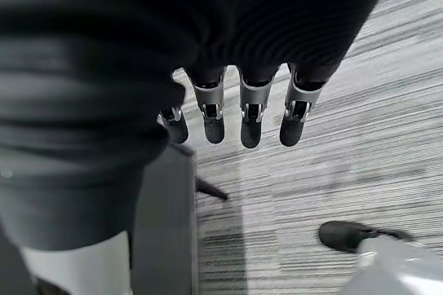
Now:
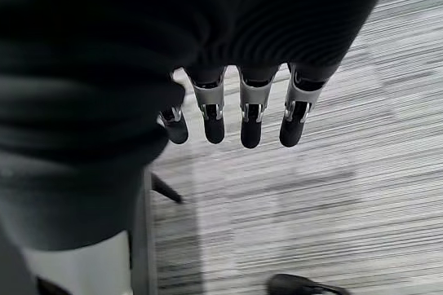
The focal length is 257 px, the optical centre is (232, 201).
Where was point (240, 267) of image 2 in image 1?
[285, 268]
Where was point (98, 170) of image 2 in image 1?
on the gripper
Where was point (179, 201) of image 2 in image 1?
[226, 199]
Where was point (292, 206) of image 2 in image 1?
[344, 208]
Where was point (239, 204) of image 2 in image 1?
[285, 203]
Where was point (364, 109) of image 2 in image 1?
[442, 90]
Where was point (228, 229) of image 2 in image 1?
[273, 229]
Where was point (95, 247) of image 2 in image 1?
on the gripper
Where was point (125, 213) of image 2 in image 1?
on the gripper
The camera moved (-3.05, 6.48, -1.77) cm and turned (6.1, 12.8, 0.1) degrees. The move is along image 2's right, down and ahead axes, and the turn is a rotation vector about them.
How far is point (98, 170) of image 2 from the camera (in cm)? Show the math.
Same point in image 1: it moves with the camera, so can't triangulate
Estimated depth ≈ 5.4 cm
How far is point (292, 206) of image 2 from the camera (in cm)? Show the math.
Same point in image 1: (344, 208)
Lens distortion: small
With the camera's turn undone = (344, 208) rotated by (-6.1, -12.8, -0.1) degrees = (281, 234)
Disparity in y = 234 - 206 = 28 px
Pixels from centre = 234 - 201 = 33 px
Depth = (focal length × move down - pixels from centre × move ahead) / disparity = (257 × 6.48 - 33 × (-1.77)) / 28 = (1665.36 - (-58.41)) / 28 = 1723.77 / 28 = 61.6 cm
